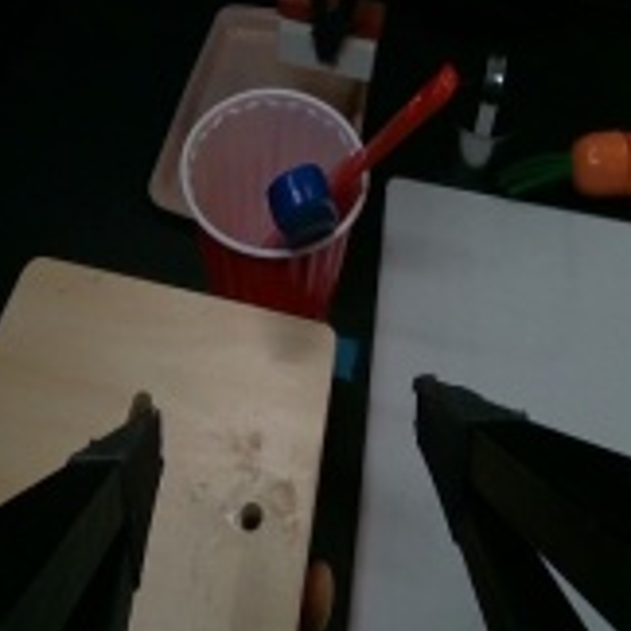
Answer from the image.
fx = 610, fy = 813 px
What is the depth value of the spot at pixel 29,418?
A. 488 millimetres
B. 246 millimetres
B
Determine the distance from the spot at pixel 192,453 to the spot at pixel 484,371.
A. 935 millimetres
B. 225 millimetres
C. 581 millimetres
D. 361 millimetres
B
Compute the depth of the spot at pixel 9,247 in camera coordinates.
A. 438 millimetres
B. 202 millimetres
A
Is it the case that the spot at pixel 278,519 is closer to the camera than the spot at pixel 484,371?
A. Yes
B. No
A
